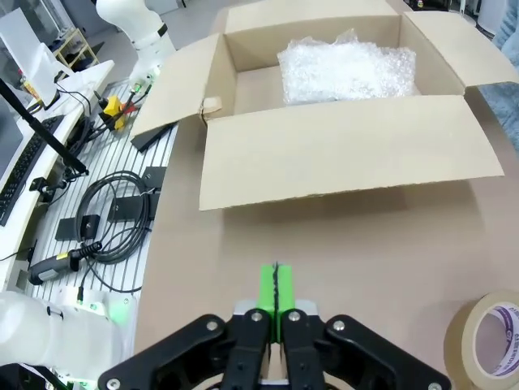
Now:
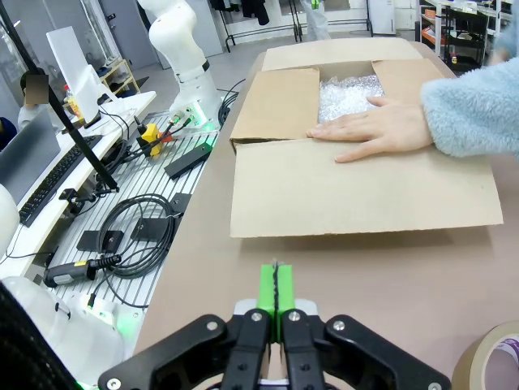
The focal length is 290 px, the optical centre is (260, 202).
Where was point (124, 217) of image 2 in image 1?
[97, 199]
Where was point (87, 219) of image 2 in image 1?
[61, 206]
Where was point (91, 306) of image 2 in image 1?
[81, 300]
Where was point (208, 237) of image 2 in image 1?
[188, 218]
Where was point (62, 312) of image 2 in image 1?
[54, 314]
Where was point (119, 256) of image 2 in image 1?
[99, 242]
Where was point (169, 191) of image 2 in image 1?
[139, 165]
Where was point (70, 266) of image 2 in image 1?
[53, 260]
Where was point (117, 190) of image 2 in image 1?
[86, 173]
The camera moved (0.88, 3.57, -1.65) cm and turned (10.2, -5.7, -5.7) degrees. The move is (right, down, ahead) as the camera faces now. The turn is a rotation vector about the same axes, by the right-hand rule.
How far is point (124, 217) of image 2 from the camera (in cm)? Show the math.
Same point in image 1: (97, 199)
Lens distortion: too large to triangulate
Estimated depth: about 72.4 cm
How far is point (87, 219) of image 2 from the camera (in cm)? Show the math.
Same point in image 1: (61, 206)
Lens distortion: too large to triangulate
Estimated depth: about 76.3 cm
